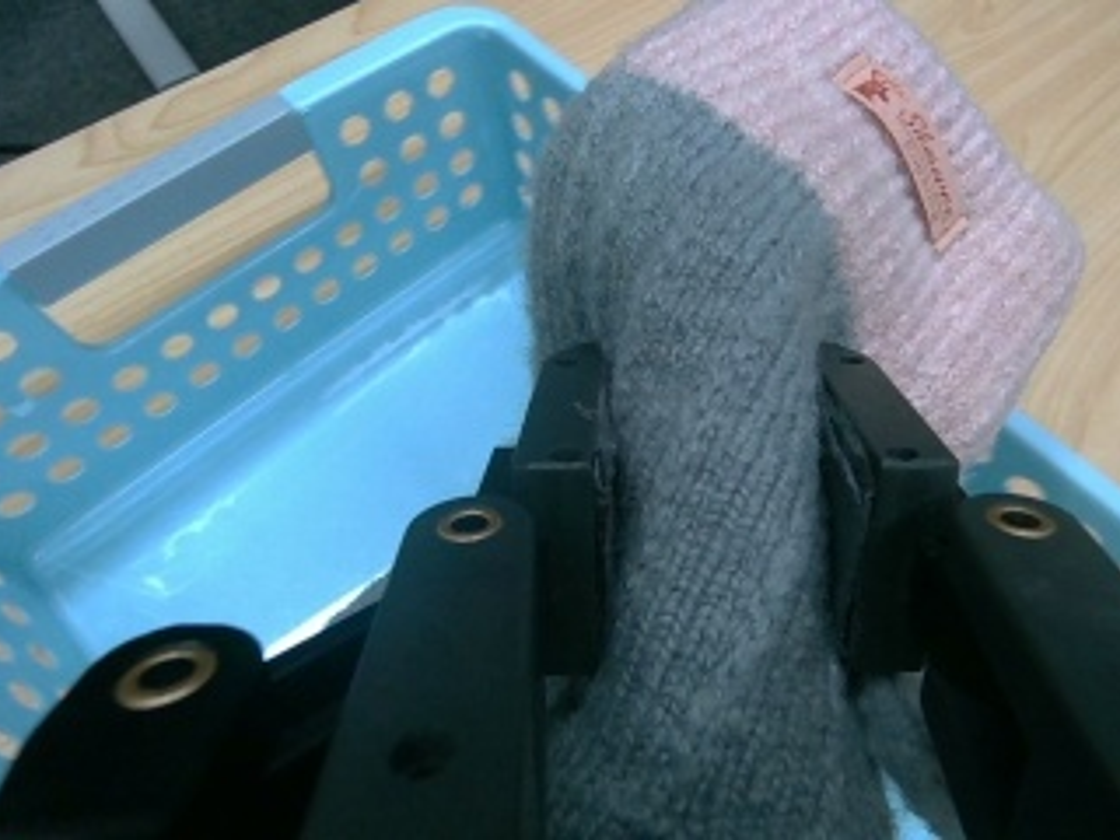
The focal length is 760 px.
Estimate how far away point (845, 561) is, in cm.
8.7
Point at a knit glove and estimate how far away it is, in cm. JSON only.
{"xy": [733, 232], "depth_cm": 10.1}
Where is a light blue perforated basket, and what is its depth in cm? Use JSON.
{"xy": [176, 474], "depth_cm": 23.9}
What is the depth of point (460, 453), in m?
0.251
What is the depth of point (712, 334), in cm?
9.6
